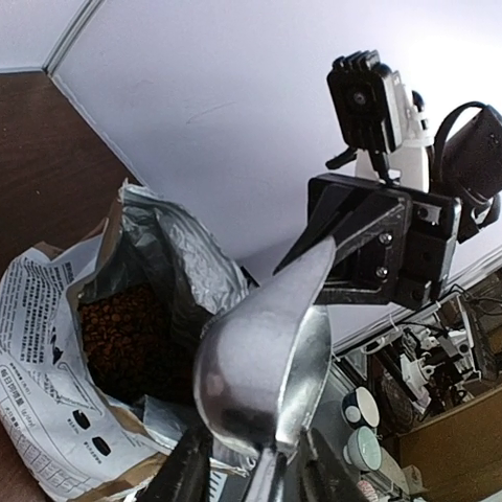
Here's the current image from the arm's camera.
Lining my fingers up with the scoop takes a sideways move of 2 mm right.
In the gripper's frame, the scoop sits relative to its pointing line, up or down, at 29 mm up.
